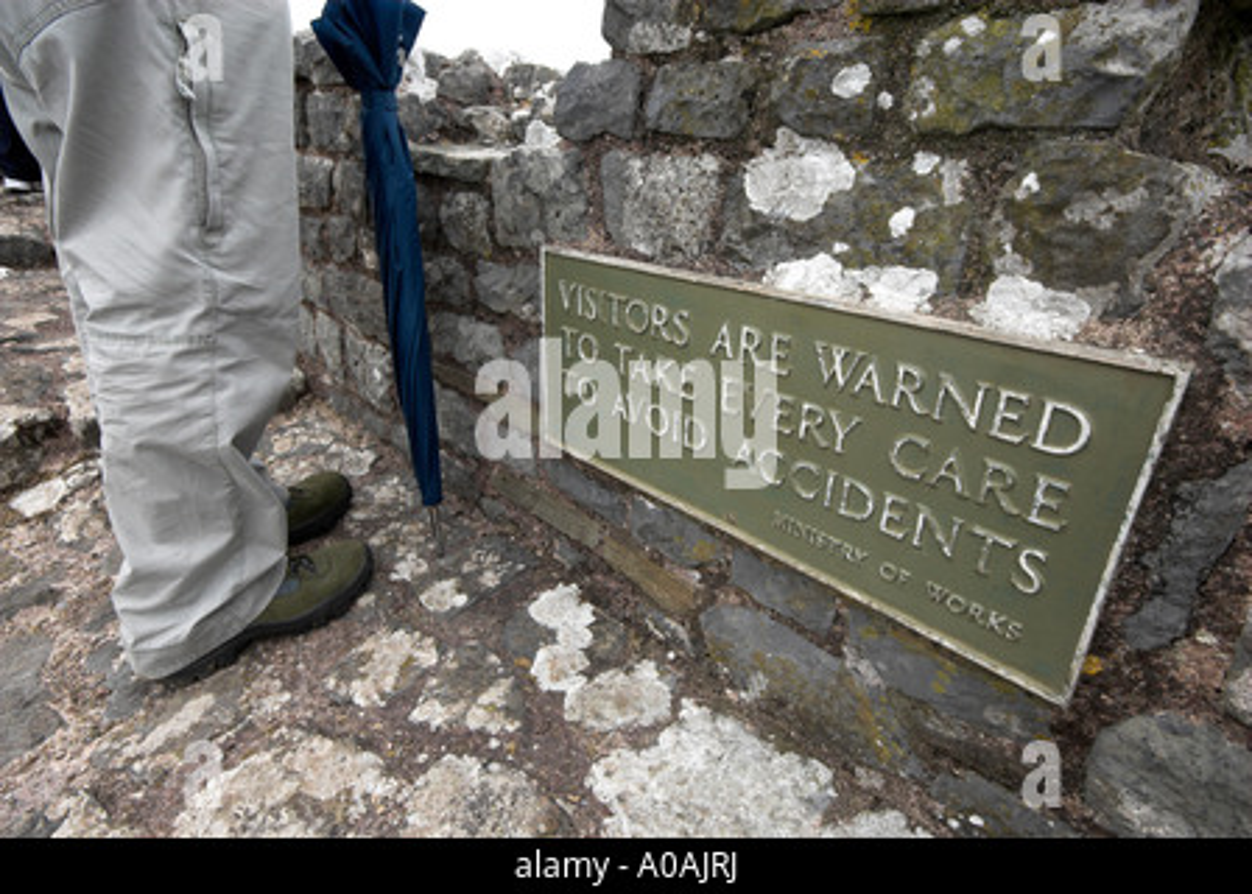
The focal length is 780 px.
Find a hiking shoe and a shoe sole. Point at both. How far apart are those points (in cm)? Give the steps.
Hiking shoe: pixel (297, 602), depth ≈ 93.6 cm
Shoe sole: pixel (278, 629), depth ≈ 92.1 cm
Gap across the image ≈ 3.4 cm
Depth gap = 93.6 - 92.1 = 1.5 cm
Total distance = √(gap across the image² + depth gap²) = √(3.4² + 1.5²) = 3.7 cm
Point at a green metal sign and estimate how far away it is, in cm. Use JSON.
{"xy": [867, 448], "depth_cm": 68.8}
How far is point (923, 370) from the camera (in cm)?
63.5
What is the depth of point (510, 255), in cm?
97.3
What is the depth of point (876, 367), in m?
0.66
